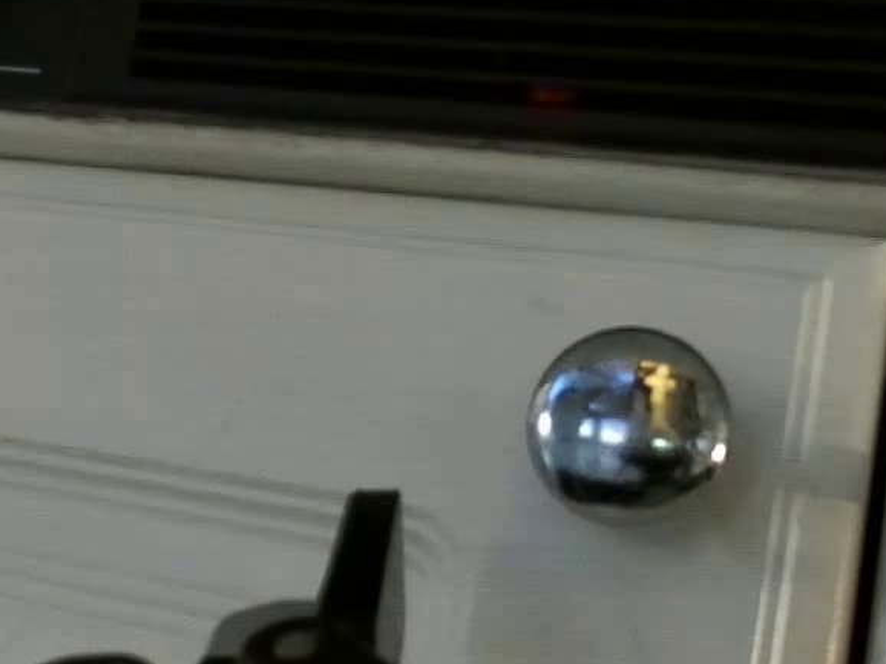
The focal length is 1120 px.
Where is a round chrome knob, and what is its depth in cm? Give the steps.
Position in the image: (630, 401)
Endpoints: (536, 470), (714, 373)
Size in pixels = sqrt((714 - 536)**2 + (470 - 373)**2) = 203 px
Physical size ~ 3.2 cm
Depth = focal length * physical size / size in pixels = 1120 * 3.2 / 203 = 17.7 cm
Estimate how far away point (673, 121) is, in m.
0.194
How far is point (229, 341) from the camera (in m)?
0.215
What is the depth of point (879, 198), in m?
0.191
